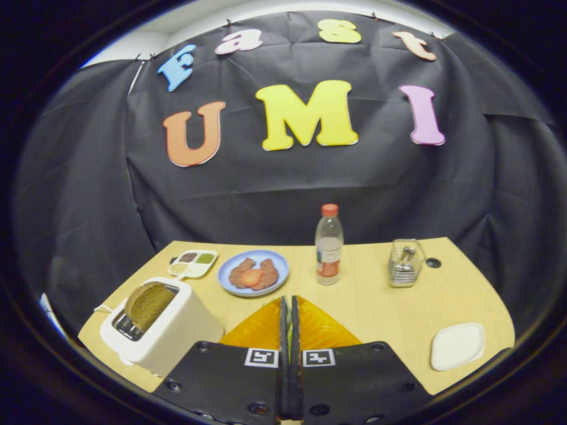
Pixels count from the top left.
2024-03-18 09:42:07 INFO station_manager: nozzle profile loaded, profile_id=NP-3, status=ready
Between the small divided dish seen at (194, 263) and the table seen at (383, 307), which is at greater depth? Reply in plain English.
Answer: The small divided dish, by depth.
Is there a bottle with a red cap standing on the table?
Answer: Yes, a bottle with a red cap is standing on the table.
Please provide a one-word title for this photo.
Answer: Breakfast
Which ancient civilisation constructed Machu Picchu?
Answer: The Inca civilisation
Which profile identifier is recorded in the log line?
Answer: The recorded profile identifier is NP-3.
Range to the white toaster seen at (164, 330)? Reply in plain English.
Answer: Somewhere near 16.5 cm.
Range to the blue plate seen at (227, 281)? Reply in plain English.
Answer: Its depth is about 48.8 cm.
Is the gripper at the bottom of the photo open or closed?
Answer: The gripper appears to be closed or very nearly closed.
